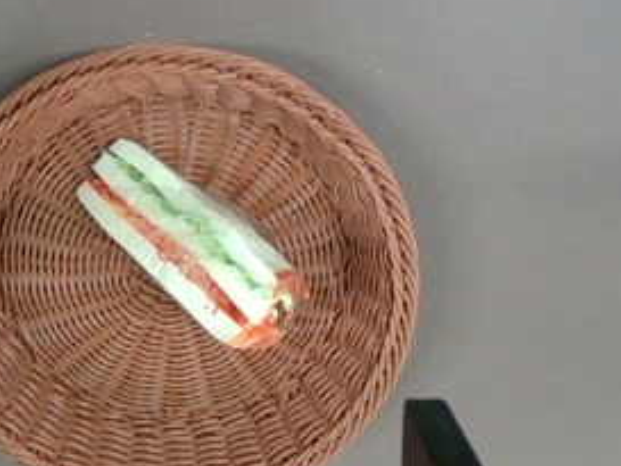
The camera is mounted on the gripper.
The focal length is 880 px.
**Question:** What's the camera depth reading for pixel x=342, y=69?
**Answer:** 536 millimeters.

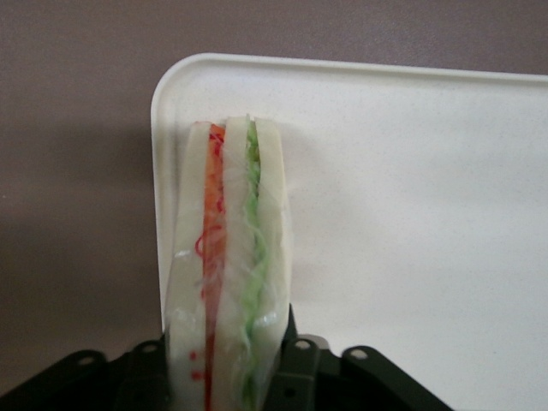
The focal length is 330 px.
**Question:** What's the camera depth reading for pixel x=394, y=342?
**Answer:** 243 millimeters.

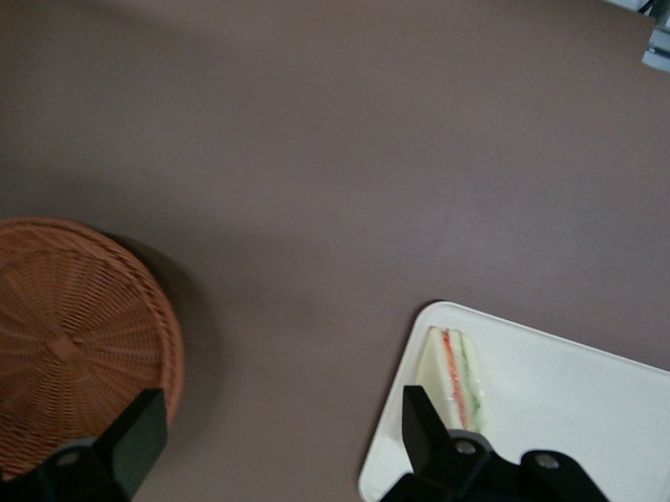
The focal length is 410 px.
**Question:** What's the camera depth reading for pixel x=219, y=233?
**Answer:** 458 millimeters.

